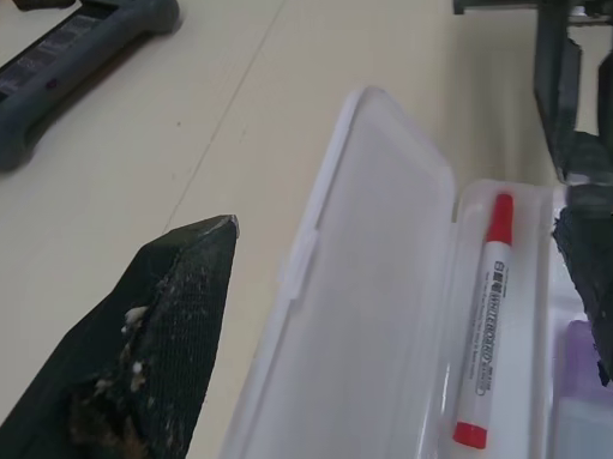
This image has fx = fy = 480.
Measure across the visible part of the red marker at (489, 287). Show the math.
Real size ≈ 12.8 cm
Endpoints: (469, 446), (502, 194)
Size in pixels = sqrt((502 - 469)^2 + (446 - 194)^2) = 254 px
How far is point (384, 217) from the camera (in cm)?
21.8
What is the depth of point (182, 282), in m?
0.073
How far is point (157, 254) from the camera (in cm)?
7.6
